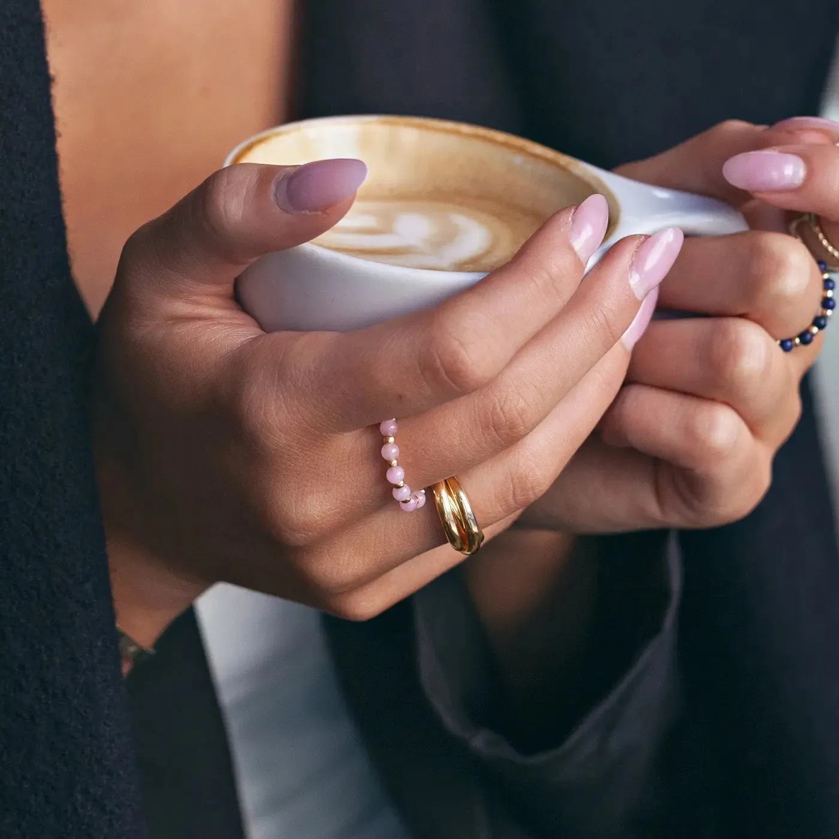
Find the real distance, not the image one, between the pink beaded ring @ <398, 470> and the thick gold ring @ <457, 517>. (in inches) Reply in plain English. Just about 0.9 in.
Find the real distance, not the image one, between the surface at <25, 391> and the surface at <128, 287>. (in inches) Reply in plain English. Just about 1.4 in.
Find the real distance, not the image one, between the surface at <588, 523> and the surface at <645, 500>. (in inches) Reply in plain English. Just about 0.8 in.
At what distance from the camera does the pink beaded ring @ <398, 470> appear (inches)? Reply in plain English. Looks like 11.1 in.
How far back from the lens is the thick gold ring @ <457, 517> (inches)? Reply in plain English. The thick gold ring @ <457, 517> sits about 11.6 in away.
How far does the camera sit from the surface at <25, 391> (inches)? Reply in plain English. It's roughly 11.9 in from the lens.
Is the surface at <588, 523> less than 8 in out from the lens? no
